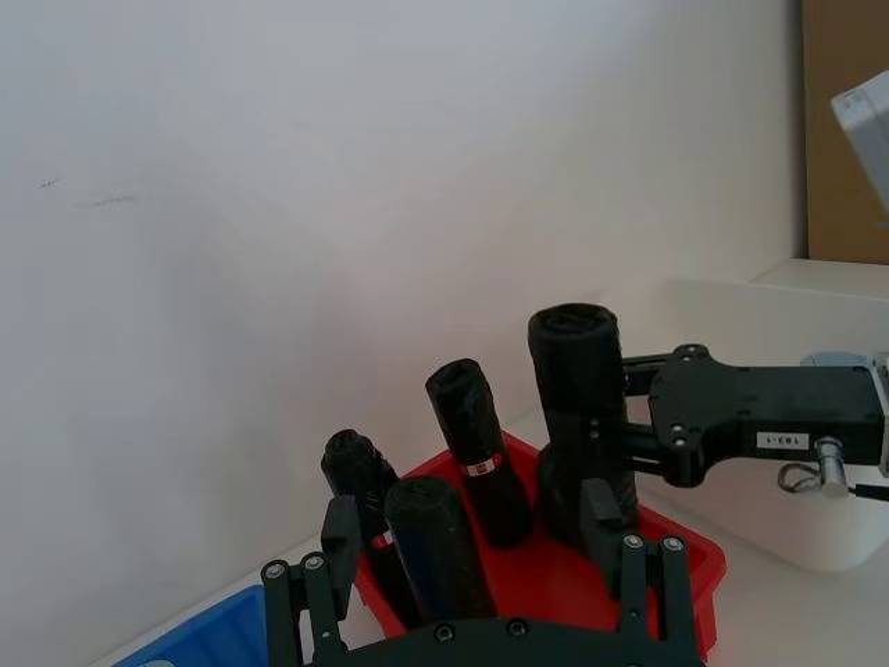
The maximum extent of the black roll at [459, 389] is roughly 0.158 m.
Along the camera's viewing axis, the black roll at [459, 389] is 0.391 m out.
The real width of the black roll at [459, 389] is roughly 0.039 m.
